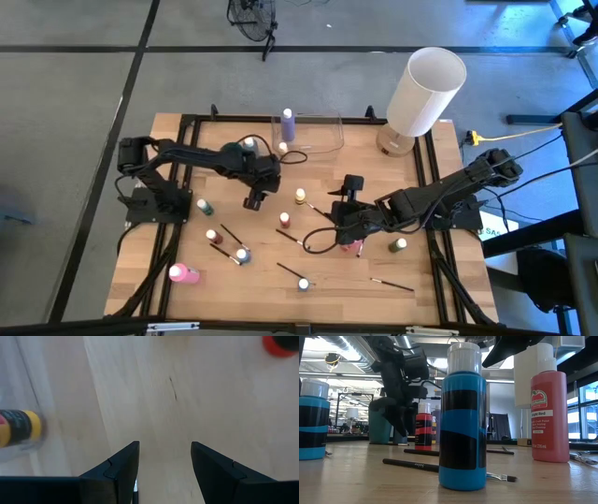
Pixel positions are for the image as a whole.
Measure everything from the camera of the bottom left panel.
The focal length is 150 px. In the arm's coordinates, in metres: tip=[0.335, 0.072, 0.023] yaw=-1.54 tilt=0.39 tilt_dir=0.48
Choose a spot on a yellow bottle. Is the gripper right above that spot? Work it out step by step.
Yellow bottle: pixel (19, 427)
Where the gripper would land: (167, 441)
Gap right in the image ≈ -0.129 m
Gap up in the image ≈ 0.014 m
Image right, in the arm's axes = (cos(yaw), sin(yaw)) = (cos(-1.54), sin(-1.54)) = (0.031, -1.000)
Image up, in the arm's axes = (-sin(yaw), cos(yaw)) = (1.000, 0.031)
Move = gap right * image right + gap up * image up = -0.129 * (0.031, -1.000) + 0.014 * (1.000, 0.031) = (0.010, 0.129) m
New position = tip + move = (0.335, 0.072) + (0.010, 0.129) = (0.345, 0.201) m
Distance to move = sqrt(0.010^2 + 0.129^2) = 0.129 m
Lined up (within 0.02 m)? 0.129 >= 0.02, so no
